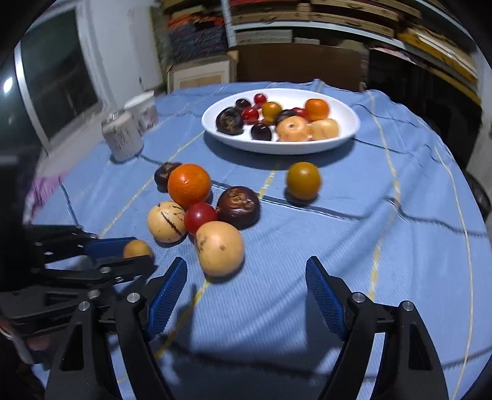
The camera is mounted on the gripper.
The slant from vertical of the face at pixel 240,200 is 86°.
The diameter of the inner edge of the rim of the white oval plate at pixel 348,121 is 243 mm.
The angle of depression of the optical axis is 47°.
